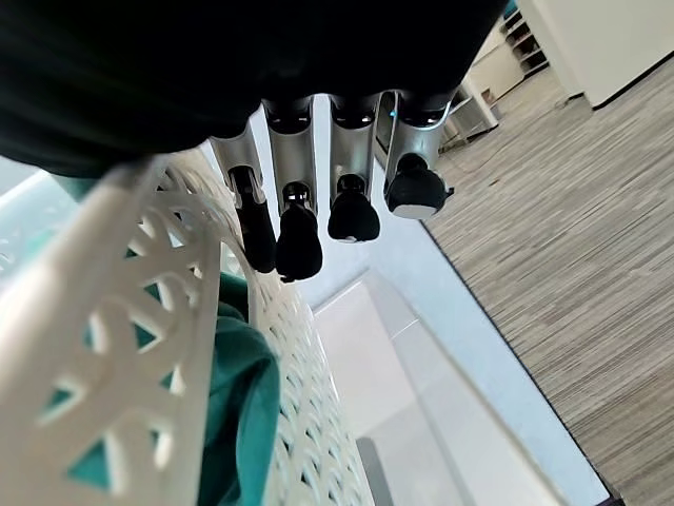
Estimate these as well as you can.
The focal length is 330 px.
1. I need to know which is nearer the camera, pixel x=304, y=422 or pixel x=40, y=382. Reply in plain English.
For pixel x=304, y=422 versus pixel x=40, y=382, closer to the camera is pixel x=40, y=382.
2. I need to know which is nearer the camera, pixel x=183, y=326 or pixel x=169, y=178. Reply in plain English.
For pixel x=183, y=326 versus pixel x=169, y=178, closer to the camera is pixel x=183, y=326.
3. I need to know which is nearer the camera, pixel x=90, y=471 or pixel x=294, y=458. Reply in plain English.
For pixel x=90, y=471 versus pixel x=294, y=458, closer to the camera is pixel x=90, y=471.
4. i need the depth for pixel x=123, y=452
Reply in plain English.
From where the picture was taken, pixel x=123, y=452 is about 7.3 centimeters away.
